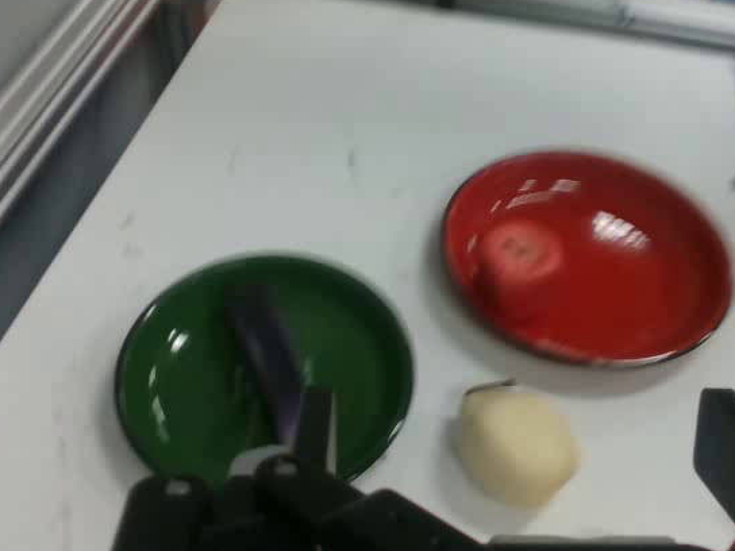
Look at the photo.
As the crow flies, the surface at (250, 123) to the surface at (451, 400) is 335 millimeters.
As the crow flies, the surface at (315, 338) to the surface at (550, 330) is 179 millimeters.
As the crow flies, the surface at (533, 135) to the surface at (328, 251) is 240 millimeters.
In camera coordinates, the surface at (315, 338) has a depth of 598 millimeters.
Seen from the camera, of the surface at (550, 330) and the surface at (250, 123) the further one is the surface at (250, 123).
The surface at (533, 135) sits 770 millimeters from the camera.
